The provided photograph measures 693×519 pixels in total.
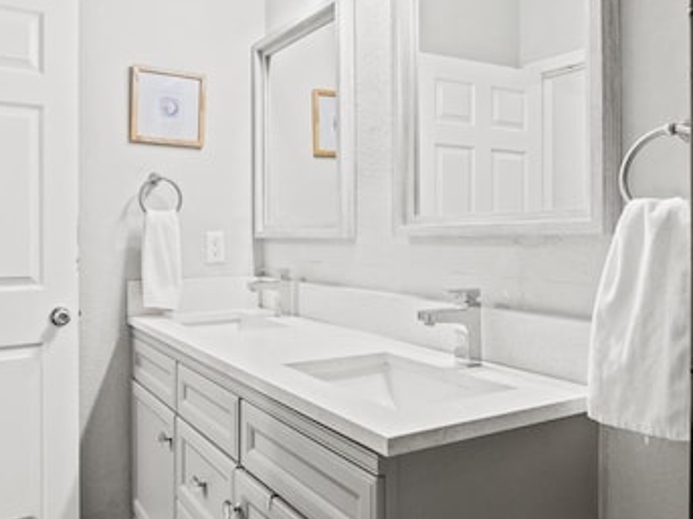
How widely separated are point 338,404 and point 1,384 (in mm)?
1322

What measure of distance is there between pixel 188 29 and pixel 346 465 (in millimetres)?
1836

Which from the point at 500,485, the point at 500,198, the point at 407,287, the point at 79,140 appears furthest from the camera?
the point at 79,140

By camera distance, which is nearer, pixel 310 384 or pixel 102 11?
pixel 310 384

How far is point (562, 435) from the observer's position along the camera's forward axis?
4.14ft

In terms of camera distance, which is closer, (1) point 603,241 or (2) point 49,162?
(1) point 603,241

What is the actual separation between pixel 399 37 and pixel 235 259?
3.68 feet

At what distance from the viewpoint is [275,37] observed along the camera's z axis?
2.34m

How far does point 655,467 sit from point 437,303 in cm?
63

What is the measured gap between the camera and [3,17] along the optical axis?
1.90 meters

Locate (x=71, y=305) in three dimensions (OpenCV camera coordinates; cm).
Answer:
(-89, 15, 206)

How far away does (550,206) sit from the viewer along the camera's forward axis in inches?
55.5

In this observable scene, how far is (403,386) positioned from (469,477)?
0.51 meters

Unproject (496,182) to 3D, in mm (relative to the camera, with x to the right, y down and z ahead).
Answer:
(342, -181, 1543)

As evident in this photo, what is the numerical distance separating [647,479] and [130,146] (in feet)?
6.02

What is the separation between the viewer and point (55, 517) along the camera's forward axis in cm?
206

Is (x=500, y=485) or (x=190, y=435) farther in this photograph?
(x=190, y=435)

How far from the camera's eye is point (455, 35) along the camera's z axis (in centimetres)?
164

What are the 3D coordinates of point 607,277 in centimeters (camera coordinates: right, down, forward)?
(43, 3, 113)

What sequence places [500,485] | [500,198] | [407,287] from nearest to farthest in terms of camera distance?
[500,485] < [500,198] < [407,287]

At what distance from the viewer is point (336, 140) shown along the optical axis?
2.09 metres

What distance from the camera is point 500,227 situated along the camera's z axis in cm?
150

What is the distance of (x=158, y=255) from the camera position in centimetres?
220
